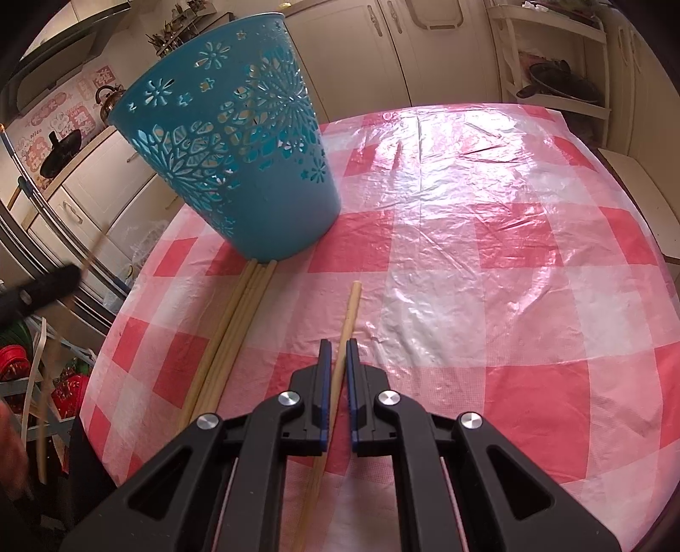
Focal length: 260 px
Estimate how far from the lens pixel 301,496 is. (in mm) Just the number. 92
From pixel 376,377, how far is pixel 371,97, in mm? Just the number. 1098
How far back from the lens is pixel 526,181, in mm? Just the number. 156
need distance pixel 279,238 to pixel 270,173
(in mm) Just the number. 50
